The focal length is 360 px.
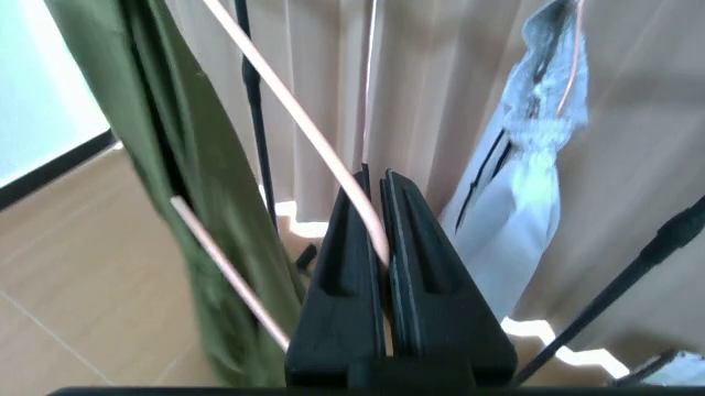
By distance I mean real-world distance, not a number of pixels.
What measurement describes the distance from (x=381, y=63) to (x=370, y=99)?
0.321 ft

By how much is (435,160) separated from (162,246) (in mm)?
1036

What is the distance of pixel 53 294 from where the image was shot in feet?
3.909

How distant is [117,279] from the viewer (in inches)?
48.37

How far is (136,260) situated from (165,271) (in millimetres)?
128

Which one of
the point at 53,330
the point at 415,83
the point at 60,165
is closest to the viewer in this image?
the point at 415,83

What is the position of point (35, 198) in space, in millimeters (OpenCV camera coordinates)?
(-1288, 4, 1440)

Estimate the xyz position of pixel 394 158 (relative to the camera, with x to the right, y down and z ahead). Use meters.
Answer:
(0.119, -0.104, 0.960)

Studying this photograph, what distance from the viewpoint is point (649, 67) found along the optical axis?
57.3 centimetres

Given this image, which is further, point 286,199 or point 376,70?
point 286,199

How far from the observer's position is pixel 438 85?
0.746 m

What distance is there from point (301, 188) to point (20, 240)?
1.093 meters

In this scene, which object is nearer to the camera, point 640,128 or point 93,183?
point 640,128

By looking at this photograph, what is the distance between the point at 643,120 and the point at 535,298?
0.620 metres

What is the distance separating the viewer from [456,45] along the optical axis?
0.671 meters

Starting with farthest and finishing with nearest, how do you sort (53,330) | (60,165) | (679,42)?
1. (60,165)
2. (53,330)
3. (679,42)

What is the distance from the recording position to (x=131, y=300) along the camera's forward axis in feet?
3.875

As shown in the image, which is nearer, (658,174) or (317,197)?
(658,174)

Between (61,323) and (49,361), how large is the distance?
113 millimetres

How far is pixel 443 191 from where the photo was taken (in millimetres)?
964

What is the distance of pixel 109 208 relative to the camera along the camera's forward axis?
1412 millimetres

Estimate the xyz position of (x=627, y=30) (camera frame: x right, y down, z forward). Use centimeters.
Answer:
(43.1, -26.1, 54.9)

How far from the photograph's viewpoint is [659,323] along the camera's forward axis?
812 mm
